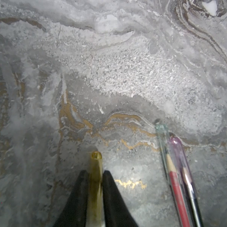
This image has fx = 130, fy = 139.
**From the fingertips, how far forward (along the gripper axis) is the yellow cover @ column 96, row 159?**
0.006 meters

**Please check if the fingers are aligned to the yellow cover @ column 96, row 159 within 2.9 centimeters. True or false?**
True

